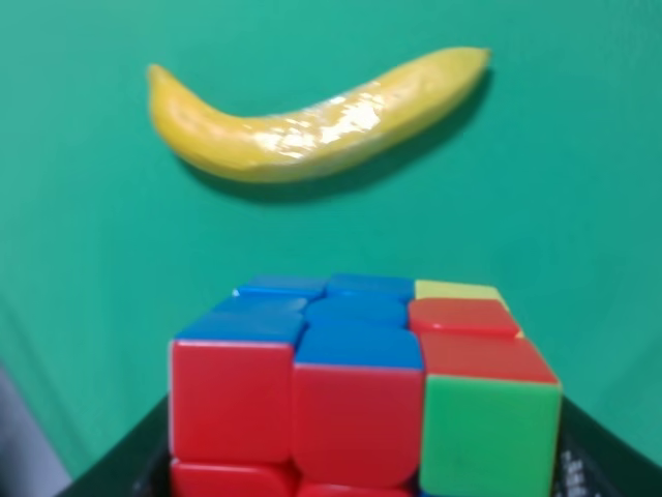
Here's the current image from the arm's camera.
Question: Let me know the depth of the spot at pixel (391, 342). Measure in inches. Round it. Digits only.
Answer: 4

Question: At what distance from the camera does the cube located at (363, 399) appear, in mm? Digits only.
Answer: 90

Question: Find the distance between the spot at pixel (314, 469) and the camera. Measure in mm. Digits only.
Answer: 93

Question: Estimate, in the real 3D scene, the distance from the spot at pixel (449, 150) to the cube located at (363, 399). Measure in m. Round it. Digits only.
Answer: 0.24

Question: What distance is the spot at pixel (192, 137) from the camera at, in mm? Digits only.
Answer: 299

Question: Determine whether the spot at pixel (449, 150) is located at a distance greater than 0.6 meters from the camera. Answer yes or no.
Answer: No

